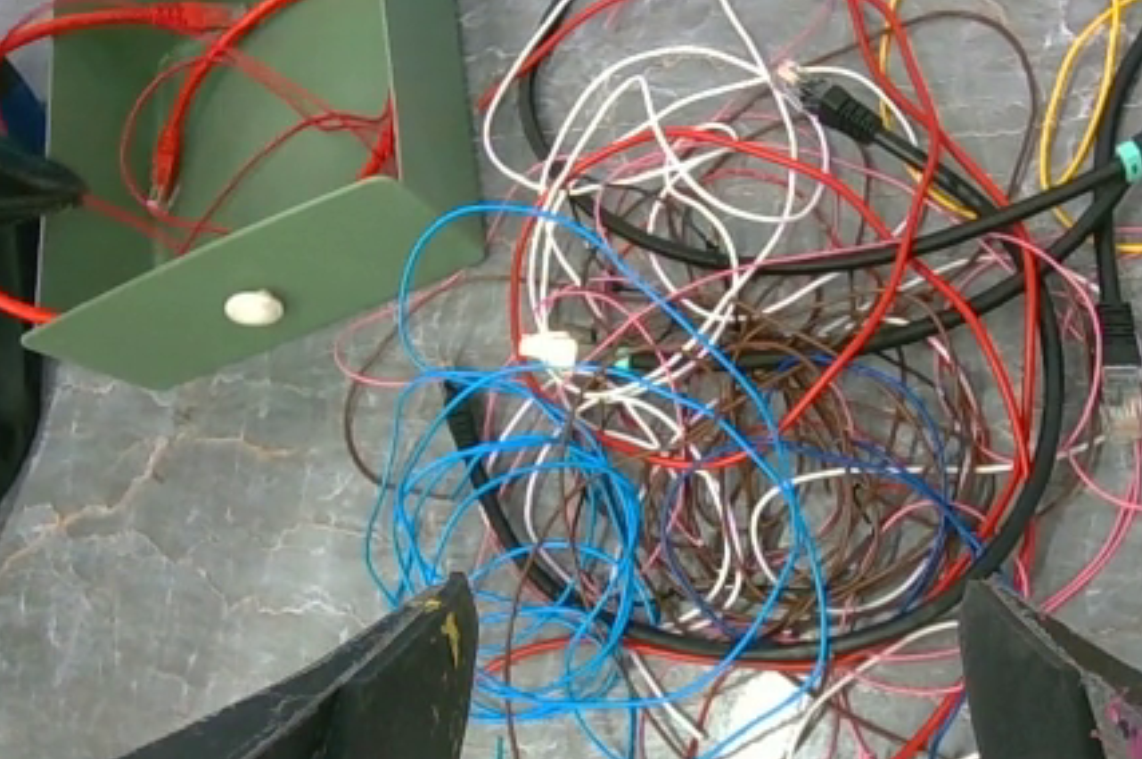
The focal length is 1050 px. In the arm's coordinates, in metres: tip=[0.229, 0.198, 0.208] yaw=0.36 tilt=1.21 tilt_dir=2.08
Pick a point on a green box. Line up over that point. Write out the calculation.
Green box: pixel (322, 236)
Spot straight below the gripper: (950, 713)
Gap right in the picture ≈ -0.215 m
Gap up in the picture ≈ 0.179 m
Picture right, in the arm's axes = (cos(yaw), sin(yaw)) = (cos(0.36), sin(0.36)) = (0.936, 0.352)
Picture up, in the arm's axes = (-sin(yaw), cos(yaw)) = (-0.352, 0.936)
Move = gap right × picture right + gap up × picture up = -0.215 × (0.936, 0.352) + 0.179 × (-0.352, 0.936) = (-0.264, 0.092) m
Goal = tip + move = (0.229, 0.198) + (-0.264, 0.092) = (-0.035, 0.290) m
Distance to move = √((-0.264)² + 0.092²) = 0.280 m
Lined up before moving (within 0.02 m)? 0.280 ≥ 0.02, so no
